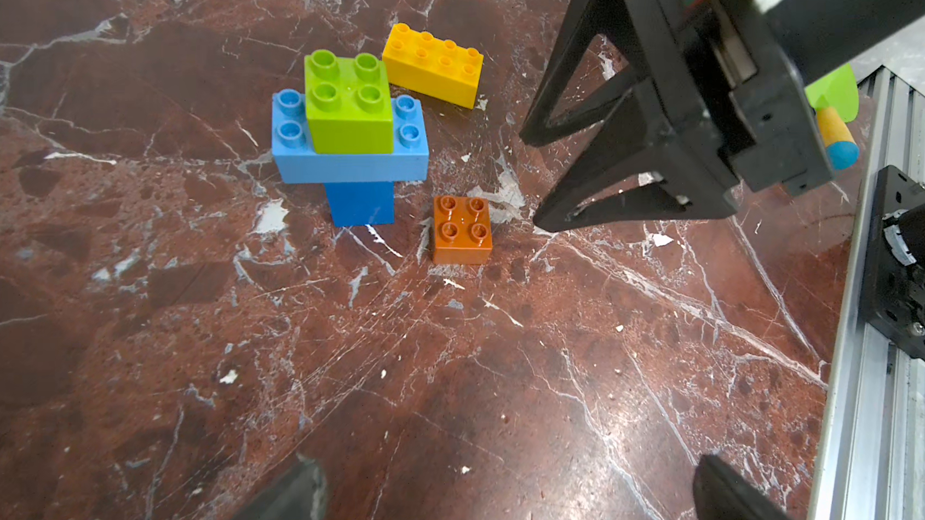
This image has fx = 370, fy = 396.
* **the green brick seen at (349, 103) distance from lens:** 15 cm
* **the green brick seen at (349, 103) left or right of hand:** left
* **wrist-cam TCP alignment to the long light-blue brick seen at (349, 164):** left: 7 cm, up: 5 cm
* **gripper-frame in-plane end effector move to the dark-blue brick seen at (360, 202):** left: 8 cm, up: 3 cm
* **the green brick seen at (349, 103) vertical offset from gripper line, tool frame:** up: 8 cm
